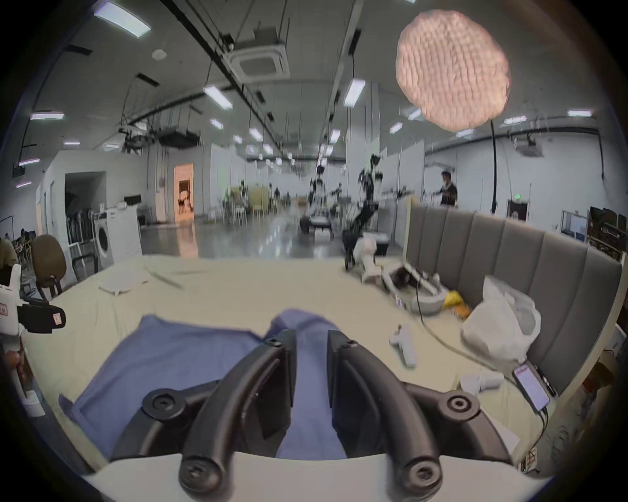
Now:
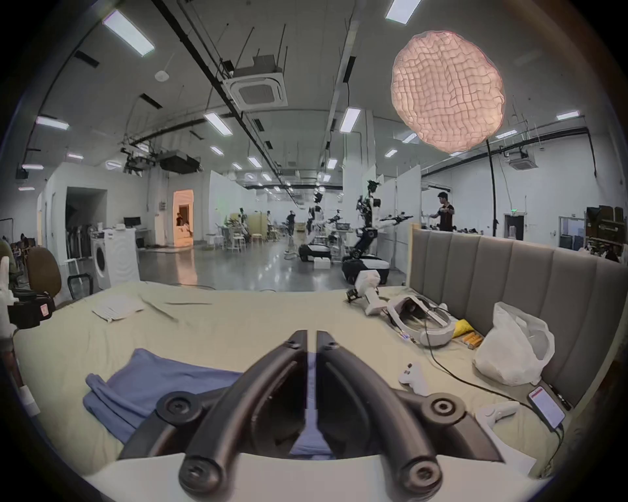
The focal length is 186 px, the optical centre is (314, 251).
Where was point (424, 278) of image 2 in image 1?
[420, 250]
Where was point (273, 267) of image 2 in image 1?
[274, 240]
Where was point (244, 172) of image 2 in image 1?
[245, 145]
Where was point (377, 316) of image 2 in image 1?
[373, 283]
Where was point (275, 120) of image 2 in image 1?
[277, 92]
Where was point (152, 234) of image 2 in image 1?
[153, 211]
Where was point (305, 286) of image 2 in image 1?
[305, 256]
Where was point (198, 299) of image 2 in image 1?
[202, 267]
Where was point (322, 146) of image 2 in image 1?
[325, 118]
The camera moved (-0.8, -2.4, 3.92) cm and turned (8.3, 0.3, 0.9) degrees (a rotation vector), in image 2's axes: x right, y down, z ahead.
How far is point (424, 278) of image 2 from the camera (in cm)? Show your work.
In image 1: (420, 250)
Lens distortion: too large to triangulate
Depth by eye ≈ 87.6 cm
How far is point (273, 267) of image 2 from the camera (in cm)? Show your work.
In image 1: (274, 240)
Lens distortion: small
With the camera's turn undone = (274, 240) rotated by (-8.3, -0.3, -0.9) degrees = (273, 268)
Disparity in y = 268 - 267 = 1 px, too small to triangulate
Depth by eye ≈ 363.1 cm
